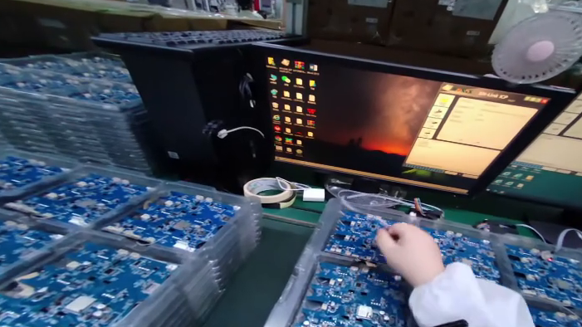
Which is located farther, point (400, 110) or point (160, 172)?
point (160, 172)

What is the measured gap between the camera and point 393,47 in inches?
28.64

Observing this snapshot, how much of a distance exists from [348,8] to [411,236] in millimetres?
758

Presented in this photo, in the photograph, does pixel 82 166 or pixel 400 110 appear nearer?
pixel 400 110

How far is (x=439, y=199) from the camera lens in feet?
1.876

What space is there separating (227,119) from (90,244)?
29.4cm

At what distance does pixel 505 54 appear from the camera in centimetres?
30.0

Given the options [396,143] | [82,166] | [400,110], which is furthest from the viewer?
[82,166]

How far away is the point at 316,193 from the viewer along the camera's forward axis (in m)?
0.584

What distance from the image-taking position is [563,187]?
16.15 inches

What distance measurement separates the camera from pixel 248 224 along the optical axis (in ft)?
1.372

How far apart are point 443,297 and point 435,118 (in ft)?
1.094

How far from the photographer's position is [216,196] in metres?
0.455

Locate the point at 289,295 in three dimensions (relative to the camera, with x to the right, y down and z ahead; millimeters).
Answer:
(-3, 229, 332)

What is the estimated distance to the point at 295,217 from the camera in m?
0.536

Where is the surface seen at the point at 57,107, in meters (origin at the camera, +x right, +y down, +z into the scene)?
(-0.418, -0.130, 0.598)

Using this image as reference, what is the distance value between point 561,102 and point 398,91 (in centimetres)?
22.8

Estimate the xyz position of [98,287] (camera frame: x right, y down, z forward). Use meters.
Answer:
(-0.197, 0.172, 0.304)

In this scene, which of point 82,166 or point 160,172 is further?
point 160,172

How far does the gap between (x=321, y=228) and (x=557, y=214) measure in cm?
56.1

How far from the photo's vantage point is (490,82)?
331 millimetres

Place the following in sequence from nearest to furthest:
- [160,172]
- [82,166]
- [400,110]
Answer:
[400,110] < [82,166] < [160,172]

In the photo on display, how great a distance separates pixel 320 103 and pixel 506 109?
11.24 inches
